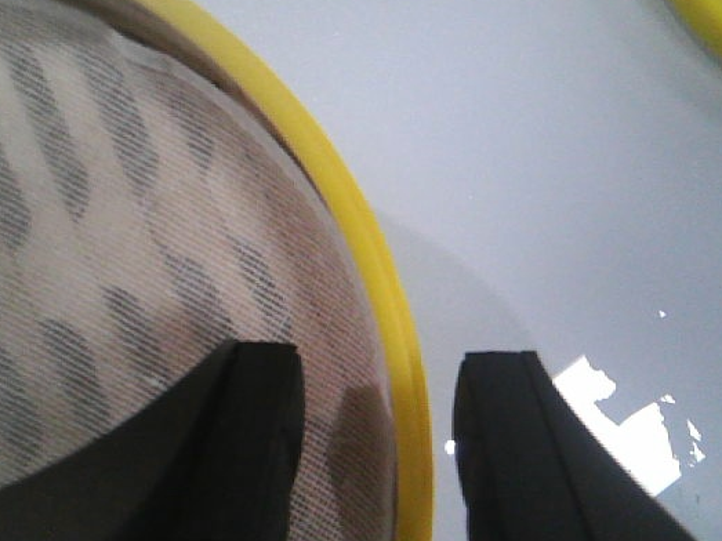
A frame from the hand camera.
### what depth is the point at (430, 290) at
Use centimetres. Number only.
24.9

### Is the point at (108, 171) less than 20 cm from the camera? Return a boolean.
True

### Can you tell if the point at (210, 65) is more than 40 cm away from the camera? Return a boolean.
False

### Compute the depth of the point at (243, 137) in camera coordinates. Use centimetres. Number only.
17.6

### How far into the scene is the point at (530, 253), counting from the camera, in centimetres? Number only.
25.0

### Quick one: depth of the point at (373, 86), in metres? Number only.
0.253

